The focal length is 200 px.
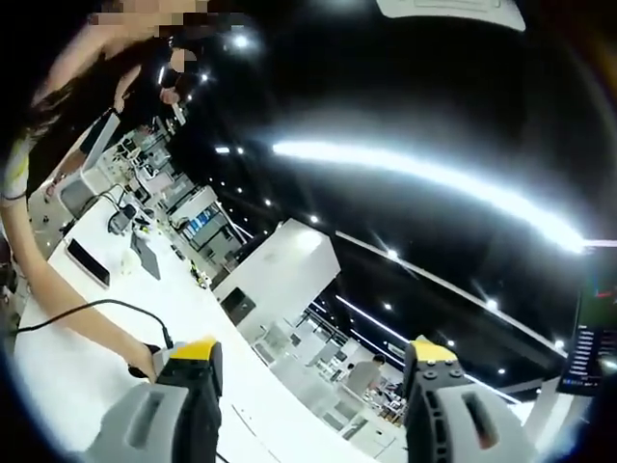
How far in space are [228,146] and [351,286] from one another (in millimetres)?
4373

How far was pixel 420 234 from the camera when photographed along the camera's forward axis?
2.41 m

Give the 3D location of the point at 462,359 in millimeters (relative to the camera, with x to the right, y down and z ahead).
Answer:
(3587, 2710, 3252)

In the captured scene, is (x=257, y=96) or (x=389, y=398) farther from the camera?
(x=389, y=398)

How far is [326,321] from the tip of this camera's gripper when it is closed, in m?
6.24

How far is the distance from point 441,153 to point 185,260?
256.3 cm

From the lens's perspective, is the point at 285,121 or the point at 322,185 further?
the point at 322,185

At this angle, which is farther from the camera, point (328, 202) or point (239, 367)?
point (328, 202)

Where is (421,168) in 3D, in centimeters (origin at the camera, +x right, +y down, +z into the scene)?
(108.8, -76.1, 168.7)

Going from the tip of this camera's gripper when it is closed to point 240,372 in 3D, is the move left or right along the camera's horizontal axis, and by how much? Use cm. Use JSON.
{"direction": "left", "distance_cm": 30.8}

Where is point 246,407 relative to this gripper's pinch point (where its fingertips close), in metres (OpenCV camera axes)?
(-0.216, 0.456, 0.337)

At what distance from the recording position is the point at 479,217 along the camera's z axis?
1.63 m

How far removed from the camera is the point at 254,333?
282.4 centimetres

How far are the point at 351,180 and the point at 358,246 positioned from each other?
1.33 m

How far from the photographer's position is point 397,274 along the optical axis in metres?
3.33

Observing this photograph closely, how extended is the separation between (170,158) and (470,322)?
8520 mm

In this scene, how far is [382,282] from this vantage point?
12.393ft

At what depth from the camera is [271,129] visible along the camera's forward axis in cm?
281.3

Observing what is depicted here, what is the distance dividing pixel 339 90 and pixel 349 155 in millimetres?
799

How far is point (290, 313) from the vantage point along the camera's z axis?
3.38 m

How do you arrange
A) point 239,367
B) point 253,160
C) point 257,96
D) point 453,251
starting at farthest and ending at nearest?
point 253,160 > point 257,96 > point 453,251 > point 239,367

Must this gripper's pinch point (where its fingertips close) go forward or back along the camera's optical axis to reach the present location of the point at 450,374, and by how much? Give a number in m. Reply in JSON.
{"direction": "back", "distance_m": 0.071}

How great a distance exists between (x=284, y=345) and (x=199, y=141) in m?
5.58

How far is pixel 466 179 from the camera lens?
141.6 cm

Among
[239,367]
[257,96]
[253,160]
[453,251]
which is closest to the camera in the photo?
[239,367]

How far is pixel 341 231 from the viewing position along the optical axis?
3563 millimetres

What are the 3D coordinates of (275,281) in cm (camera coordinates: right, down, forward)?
(-58.1, 57.6, 319.5)
